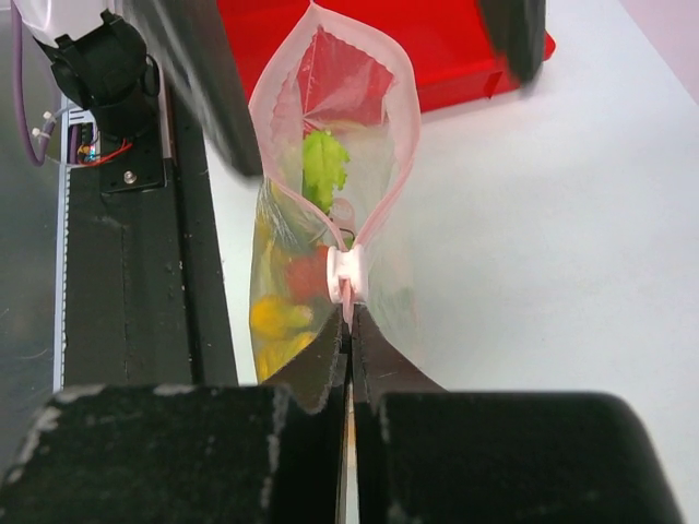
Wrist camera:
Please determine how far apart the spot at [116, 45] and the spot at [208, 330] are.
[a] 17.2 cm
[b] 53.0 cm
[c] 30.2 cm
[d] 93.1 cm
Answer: c
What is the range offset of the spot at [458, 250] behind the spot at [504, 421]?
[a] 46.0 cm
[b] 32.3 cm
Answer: a
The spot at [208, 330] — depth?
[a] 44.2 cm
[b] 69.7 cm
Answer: a
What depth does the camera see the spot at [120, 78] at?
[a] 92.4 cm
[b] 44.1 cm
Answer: b
